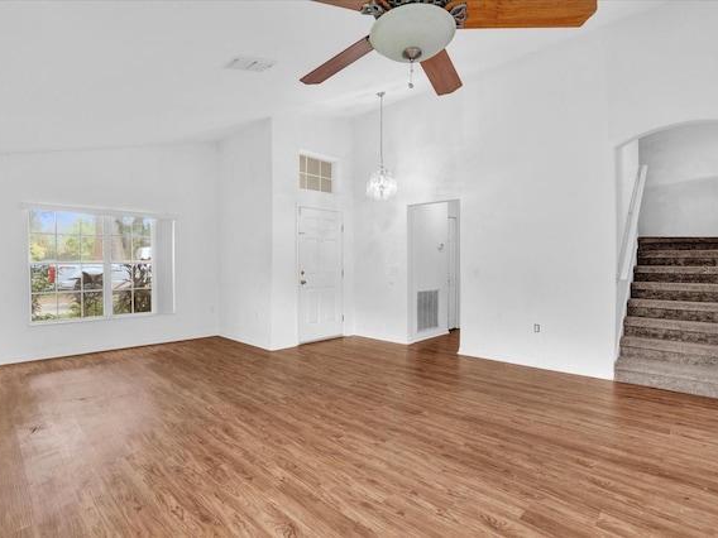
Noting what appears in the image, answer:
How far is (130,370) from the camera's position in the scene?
4865 mm

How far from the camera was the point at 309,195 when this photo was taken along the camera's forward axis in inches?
254

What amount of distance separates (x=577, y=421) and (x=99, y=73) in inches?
187

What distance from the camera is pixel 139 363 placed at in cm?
523

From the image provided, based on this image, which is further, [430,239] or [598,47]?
[430,239]

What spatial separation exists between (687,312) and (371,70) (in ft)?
14.9

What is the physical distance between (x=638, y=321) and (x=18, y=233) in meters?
7.82

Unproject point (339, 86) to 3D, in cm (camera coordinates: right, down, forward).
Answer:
(-25, -228, 514)

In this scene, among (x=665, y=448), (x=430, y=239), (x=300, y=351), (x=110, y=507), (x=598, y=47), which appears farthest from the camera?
(x=430, y=239)

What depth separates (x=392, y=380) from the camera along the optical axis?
14.6 feet

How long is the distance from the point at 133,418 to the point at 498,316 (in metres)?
4.23

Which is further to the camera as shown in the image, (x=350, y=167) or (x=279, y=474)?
(x=350, y=167)

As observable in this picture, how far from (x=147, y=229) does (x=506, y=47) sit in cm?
566

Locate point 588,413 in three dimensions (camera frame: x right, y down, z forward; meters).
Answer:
(1.92, 1.21, 3.52)

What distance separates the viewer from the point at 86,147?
5.49m

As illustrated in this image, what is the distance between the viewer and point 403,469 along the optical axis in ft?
8.40

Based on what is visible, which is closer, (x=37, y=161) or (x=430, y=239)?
(x=37, y=161)

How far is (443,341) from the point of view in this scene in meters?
6.59

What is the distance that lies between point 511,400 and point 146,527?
3.06 metres

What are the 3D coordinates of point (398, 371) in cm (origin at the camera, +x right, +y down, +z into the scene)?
(46, 120, 482)

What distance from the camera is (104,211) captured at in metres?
5.92

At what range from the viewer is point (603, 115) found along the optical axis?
14.9ft

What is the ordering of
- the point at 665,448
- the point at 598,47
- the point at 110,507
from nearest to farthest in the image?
the point at 110,507
the point at 665,448
the point at 598,47
